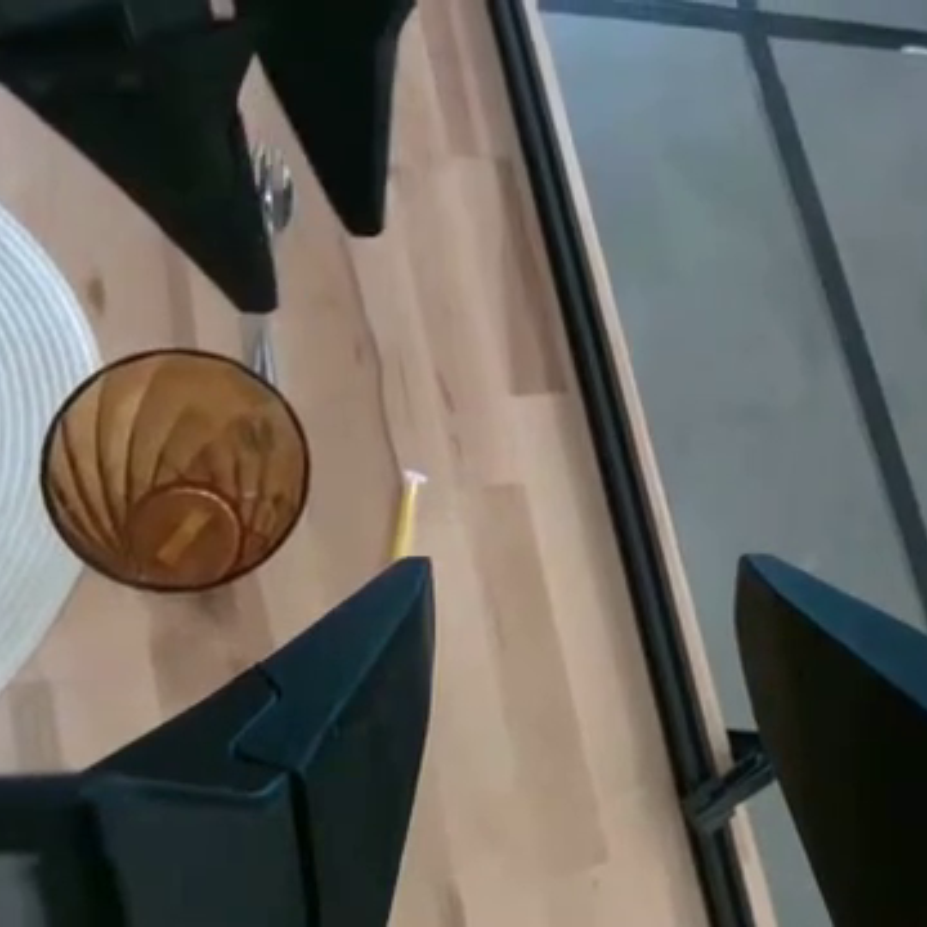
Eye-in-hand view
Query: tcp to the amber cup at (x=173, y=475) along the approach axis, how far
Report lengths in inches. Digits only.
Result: 11.7
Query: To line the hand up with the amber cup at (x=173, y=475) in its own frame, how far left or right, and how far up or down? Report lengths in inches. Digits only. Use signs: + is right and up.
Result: -7.4, -3.9
